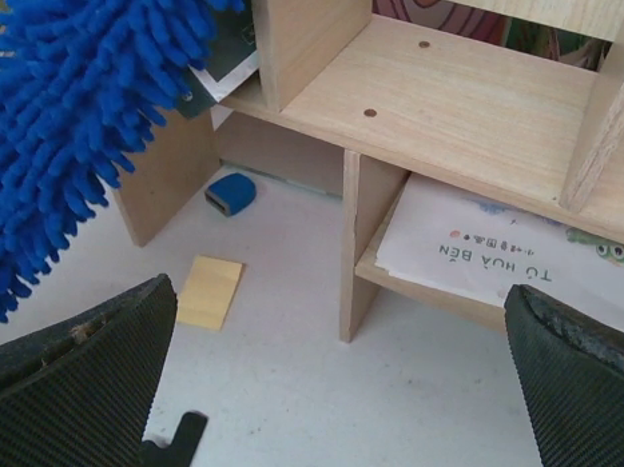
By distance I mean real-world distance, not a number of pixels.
dist the point at x=313, y=334 to the point at x=318, y=14?
29.7cm

dist the point at x=392, y=414 to the point at x=569, y=255?
20.2cm

dist the point at x=328, y=71 to the point at x=585, y=399?
30.4cm

How far is the point at x=392, y=414 from where the picture was taken?
45.9cm

Which one is deeper in the image, the point at x=559, y=215 or the point at x=328, y=71?
the point at x=328, y=71

How far off is the point at x=569, y=255 from whoever took this picture?
39.0cm

Are the camera and the point at x=318, y=14 more than 10cm apart? Reply YES or NO.
YES

